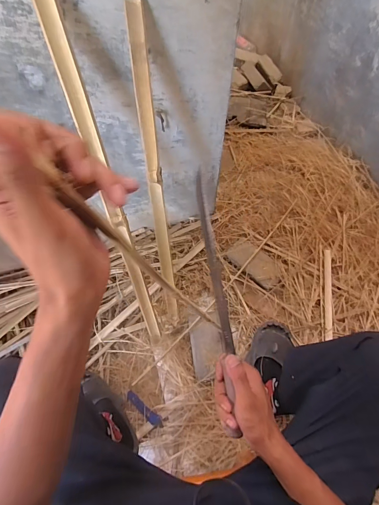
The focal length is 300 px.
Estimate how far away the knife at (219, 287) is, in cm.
44.6
